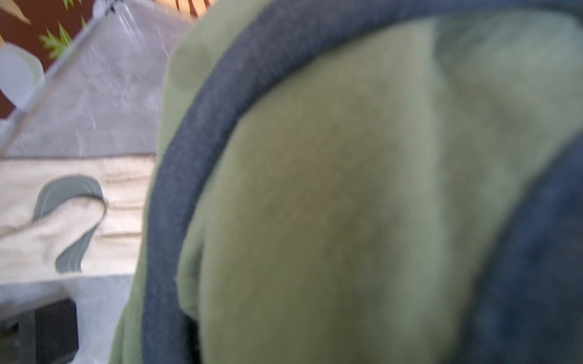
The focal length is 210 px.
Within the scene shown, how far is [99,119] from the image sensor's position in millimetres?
295

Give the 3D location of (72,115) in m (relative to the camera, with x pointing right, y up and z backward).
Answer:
(-0.310, 0.088, -0.289)

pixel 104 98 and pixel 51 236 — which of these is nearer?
pixel 51 236

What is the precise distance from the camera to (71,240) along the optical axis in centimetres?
23.5

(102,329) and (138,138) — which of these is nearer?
(102,329)

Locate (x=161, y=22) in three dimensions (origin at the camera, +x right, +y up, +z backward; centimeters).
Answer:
(-23.3, 26.7, -36.4)

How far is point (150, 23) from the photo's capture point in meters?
0.359

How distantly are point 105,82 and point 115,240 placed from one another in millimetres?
231

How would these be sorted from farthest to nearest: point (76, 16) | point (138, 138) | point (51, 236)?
point (76, 16) → point (138, 138) → point (51, 236)

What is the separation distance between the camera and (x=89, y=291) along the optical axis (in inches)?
9.44

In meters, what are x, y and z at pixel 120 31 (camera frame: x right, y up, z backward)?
(-0.287, 0.238, -0.343)

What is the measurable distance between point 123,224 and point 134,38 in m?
0.297

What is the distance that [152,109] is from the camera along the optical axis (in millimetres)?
315

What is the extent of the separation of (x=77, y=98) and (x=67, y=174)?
0.115m

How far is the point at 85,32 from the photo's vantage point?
37.3 centimetres

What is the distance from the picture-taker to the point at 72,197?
0.823 feet

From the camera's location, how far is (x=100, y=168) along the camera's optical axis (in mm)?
267

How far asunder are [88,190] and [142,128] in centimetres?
10.2

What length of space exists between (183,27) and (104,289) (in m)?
0.405

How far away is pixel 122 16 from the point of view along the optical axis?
35.2cm

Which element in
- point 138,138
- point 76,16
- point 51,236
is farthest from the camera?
point 76,16

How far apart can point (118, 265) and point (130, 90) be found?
24.2 cm
